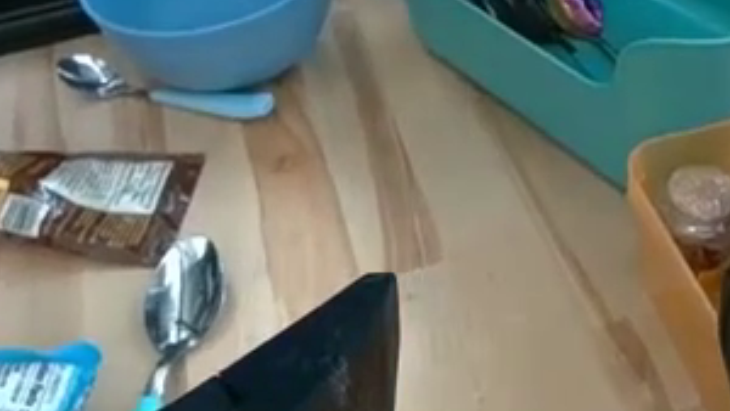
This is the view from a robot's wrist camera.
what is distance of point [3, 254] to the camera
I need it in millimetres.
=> 454 mm.
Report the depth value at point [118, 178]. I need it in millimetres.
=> 469 mm from the camera.
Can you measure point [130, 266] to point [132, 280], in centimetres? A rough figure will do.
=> Just about 1 cm.
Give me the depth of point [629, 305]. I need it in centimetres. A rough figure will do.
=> About 36 cm from the camera.
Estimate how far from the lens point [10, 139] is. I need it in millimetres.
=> Depth: 520 mm.
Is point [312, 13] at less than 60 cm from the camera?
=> yes
